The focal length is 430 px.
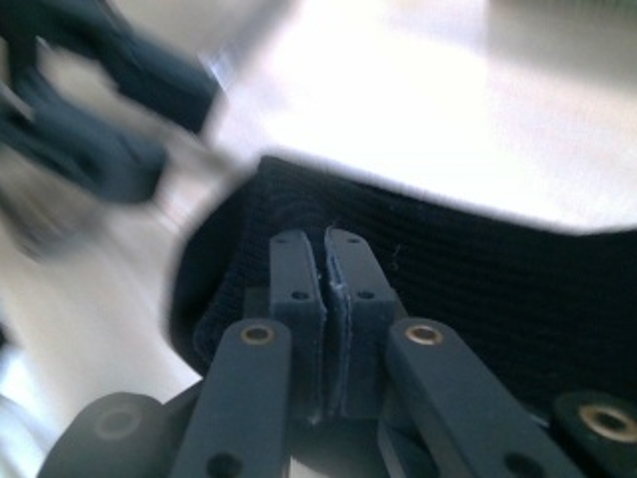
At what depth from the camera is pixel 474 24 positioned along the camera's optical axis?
0.533 feet

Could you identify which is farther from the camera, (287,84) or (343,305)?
(287,84)

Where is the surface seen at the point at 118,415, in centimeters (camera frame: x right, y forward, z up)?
(-2.6, 5.3, -2.3)

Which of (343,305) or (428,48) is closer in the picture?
(343,305)

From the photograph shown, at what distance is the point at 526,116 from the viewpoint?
142 millimetres

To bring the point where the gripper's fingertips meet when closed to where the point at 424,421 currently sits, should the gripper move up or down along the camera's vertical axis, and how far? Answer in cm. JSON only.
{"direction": "down", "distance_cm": 1.8}

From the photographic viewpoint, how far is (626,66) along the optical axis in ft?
0.450

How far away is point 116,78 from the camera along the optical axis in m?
0.142

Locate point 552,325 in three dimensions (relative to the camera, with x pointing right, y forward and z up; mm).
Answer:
(48, 94, -18)

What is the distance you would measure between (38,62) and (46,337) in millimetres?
111

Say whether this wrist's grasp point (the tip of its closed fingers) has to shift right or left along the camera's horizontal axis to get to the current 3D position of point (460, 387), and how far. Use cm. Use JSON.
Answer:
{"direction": "right", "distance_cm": 2.1}

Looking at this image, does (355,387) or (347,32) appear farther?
(347,32)

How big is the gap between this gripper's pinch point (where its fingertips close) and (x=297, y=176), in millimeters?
56

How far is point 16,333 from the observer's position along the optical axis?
18.0 cm

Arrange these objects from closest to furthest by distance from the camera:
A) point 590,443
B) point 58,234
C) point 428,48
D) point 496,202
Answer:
1. point 590,443
2. point 496,202
3. point 428,48
4. point 58,234

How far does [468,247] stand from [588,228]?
36mm

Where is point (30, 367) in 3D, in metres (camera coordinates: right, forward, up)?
(-0.121, 0.170, -0.054)

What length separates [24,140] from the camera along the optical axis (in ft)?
0.352

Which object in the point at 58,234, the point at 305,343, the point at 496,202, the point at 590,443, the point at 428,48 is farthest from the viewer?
the point at 58,234

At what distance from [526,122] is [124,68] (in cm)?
13.1

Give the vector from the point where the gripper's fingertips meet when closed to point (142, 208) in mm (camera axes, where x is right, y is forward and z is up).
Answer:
(-49, 10, 15)

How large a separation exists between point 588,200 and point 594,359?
0.175 ft

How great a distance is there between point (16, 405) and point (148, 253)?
0.650 feet

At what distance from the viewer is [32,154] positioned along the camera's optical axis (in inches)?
4.38

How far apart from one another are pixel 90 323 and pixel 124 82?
3.80 inches

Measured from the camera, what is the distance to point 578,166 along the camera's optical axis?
5.14 inches

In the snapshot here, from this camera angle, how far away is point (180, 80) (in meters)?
0.140
